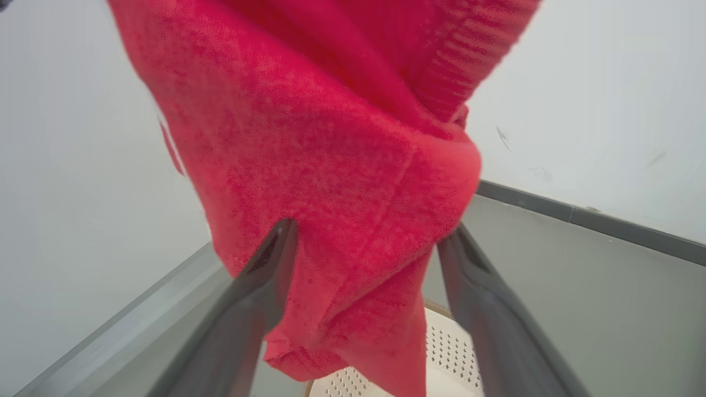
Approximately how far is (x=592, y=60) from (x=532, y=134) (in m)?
0.161

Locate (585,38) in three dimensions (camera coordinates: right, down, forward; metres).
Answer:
(0.363, -0.249, 0.574)

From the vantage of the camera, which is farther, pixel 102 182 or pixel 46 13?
pixel 102 182

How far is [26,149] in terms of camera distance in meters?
0.502

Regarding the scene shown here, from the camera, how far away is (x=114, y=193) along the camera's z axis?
615 mm

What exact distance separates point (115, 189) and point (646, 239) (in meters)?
0.954

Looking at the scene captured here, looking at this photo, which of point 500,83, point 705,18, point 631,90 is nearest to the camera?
point 705,18

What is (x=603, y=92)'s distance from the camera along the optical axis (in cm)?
58.9

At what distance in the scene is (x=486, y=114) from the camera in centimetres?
75.4

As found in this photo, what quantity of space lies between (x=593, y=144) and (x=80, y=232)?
911mm

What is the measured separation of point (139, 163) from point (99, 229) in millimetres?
140

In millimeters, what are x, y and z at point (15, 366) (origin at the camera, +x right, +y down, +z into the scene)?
(-578, 285, 541)

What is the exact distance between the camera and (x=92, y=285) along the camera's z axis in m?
0.616

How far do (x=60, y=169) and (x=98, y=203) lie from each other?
7.9 centimetres

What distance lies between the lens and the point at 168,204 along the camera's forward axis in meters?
0.689

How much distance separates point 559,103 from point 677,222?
0.945 ft

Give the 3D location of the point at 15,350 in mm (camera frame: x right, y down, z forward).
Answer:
(-569, 252, 538)

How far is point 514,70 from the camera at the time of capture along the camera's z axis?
67.6cm

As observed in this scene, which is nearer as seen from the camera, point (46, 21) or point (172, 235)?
point (46, 21)

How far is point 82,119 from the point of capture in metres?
0.546

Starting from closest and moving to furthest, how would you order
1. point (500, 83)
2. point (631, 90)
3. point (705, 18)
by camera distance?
point (705, 18)
point (631, 90)
point (500, 83)

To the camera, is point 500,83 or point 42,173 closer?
point 42,173

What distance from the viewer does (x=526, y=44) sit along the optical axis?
637 millimetres
